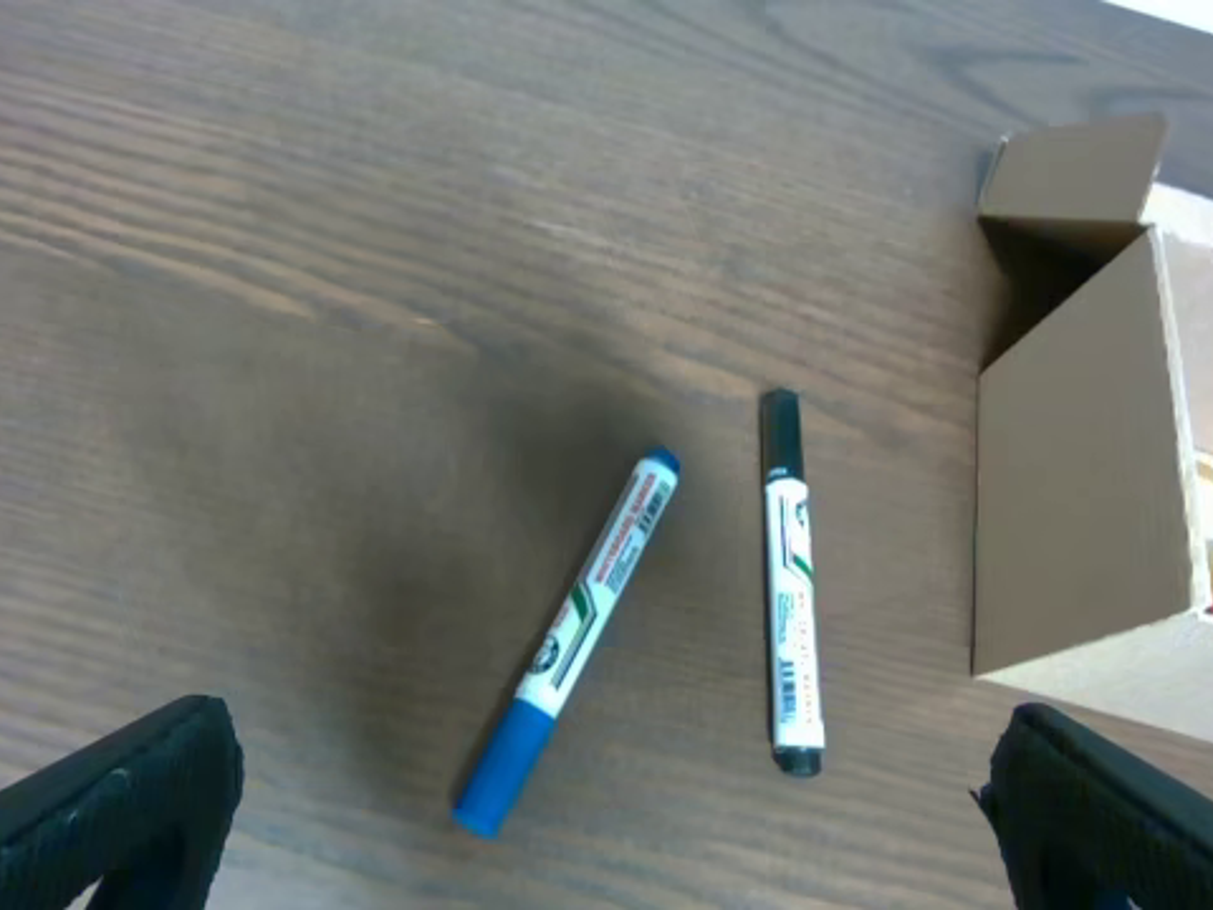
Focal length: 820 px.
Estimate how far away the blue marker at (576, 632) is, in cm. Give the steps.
True span ≈ 13.7 cm
Edge pixels: (470, 830), (671, 455)
Apparent span = sqrt((671 - 470)^2 + (830 - 455)^2) = 425 px
Distance from the camera = focal length * true span / apparent span = 820 * 13.7 / 425 = 26.4 cm
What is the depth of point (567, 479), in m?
0.30
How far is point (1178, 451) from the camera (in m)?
0.23
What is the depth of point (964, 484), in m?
0.33
